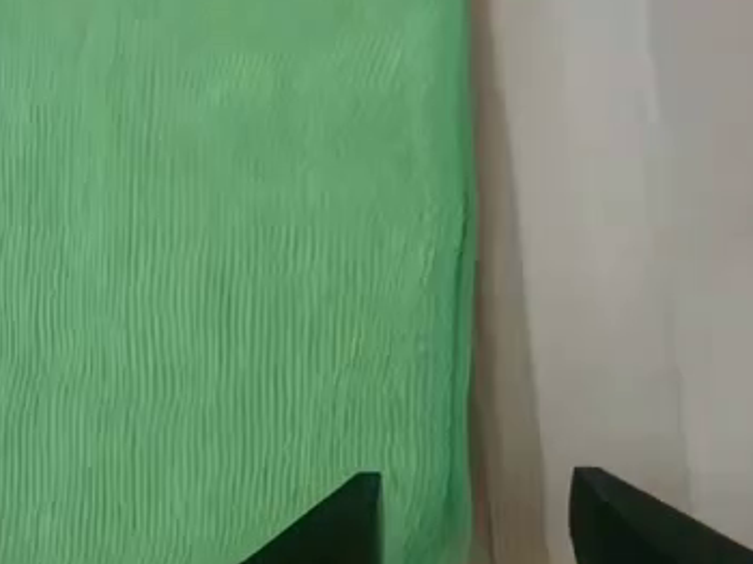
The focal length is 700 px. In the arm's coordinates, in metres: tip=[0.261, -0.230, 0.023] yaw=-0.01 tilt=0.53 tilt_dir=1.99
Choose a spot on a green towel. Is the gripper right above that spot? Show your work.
Green towel: pixel (93, 224)
Going straight down, the gripper lands at: (497, 494)
Offset right in the picture ≈ -0.095 m
Offset up in the picture ≈ 0.064 m
Picture right, in the arm's axes = (cos(yaw), sin(yaw)) = (cos(-0.01), sin(-0.01)) = (1.000, -0.010)
Picture up, in the arm's axes = (-sin(yaw), cos(yaw)) = (0.010, 1.000)
Move = offset right × picture right + offset up × picture up = -0.095 × (1.000, -0.010) + 0.064 × (0.010, 1.000) = (-0.094, 0.065) m
Target = tip + move = (0.261, -0.230) + (-0.094, 0.065) = (0.167, -0.165) m
Length of the move = √((-0.094)² + 0.065²) = 0.114 m
Lined up (within 0.02 m)? 0.114 ≥ 0.02, so no
